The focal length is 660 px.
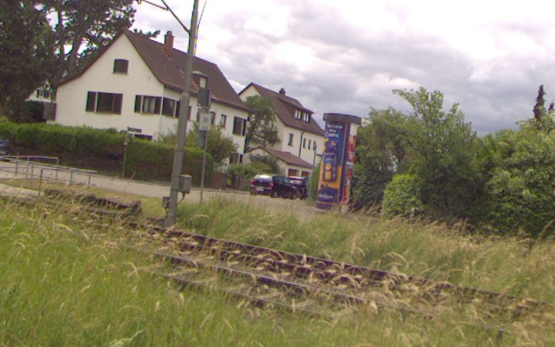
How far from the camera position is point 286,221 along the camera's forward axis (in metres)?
18.8

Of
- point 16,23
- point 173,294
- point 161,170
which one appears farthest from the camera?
point 16,23

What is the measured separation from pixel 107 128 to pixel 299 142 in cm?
2343

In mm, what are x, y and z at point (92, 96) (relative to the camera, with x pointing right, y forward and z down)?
(-13626, 51188, -5477)

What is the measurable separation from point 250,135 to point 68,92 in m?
16.5

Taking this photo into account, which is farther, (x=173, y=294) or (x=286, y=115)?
(x=286, y=115)

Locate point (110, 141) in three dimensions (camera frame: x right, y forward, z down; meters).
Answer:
(-9.79, 40.49, -1.80)

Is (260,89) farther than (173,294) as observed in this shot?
Yes

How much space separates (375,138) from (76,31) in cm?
5138

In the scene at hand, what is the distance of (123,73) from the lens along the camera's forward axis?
50.1 m

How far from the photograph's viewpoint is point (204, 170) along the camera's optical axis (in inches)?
1707

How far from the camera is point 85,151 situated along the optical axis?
41572 mm

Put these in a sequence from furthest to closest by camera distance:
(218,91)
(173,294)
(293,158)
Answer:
1. (293,158)
2. (218,91)
3. (173,294)

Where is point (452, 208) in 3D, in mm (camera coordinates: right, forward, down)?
(5903, 21680, 1141)

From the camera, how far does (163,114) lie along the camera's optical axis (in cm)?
4847

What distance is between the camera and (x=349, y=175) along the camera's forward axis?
27.3 meters

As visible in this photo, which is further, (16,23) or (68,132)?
(16,23)

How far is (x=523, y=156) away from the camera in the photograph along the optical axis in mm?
20575

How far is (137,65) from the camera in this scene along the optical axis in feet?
163

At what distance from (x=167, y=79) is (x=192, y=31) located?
100 feet

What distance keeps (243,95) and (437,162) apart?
47.4 metres

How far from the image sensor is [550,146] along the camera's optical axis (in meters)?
19.9

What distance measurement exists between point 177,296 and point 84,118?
4505cm
